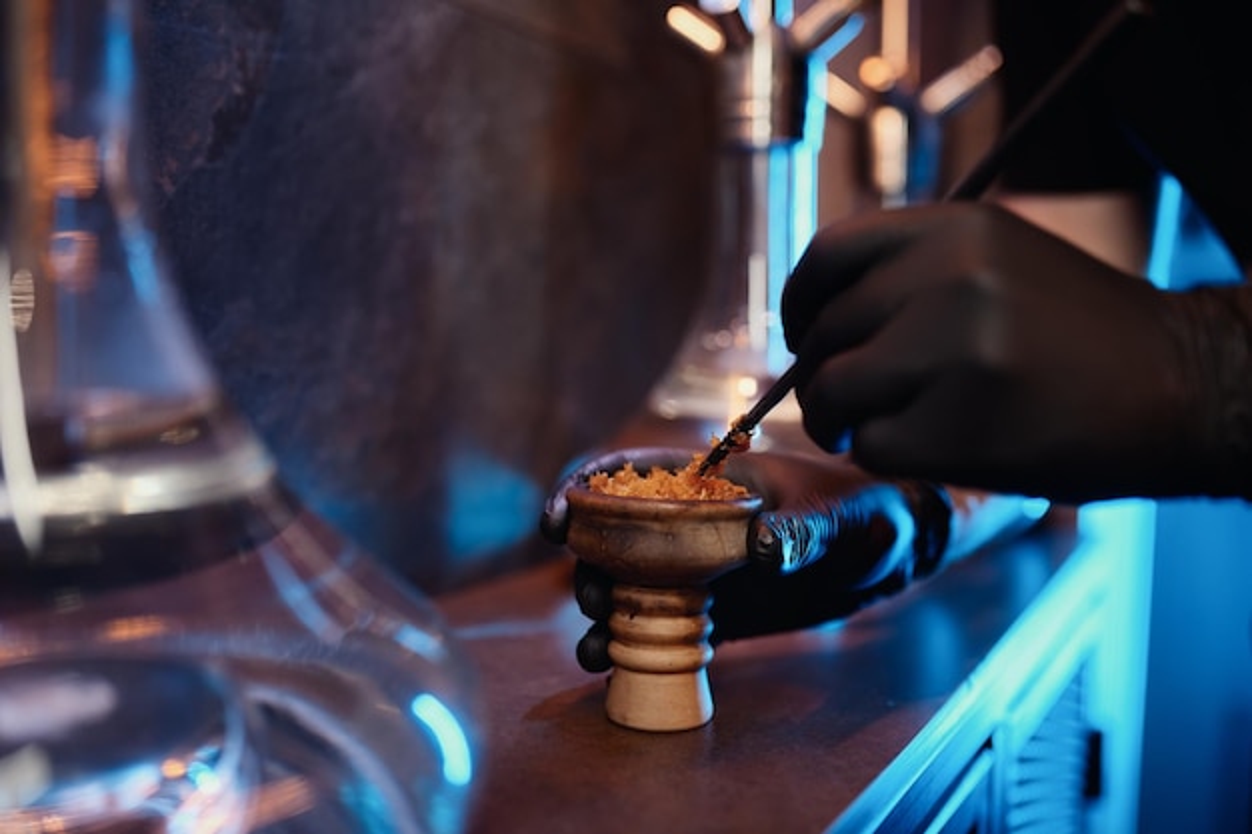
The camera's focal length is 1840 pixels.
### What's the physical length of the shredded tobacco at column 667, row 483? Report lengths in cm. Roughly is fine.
6

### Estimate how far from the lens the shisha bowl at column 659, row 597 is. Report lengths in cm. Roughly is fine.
73

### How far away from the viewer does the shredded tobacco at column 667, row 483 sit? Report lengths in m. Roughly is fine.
0.75

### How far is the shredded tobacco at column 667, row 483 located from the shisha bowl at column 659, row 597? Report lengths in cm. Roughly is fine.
5

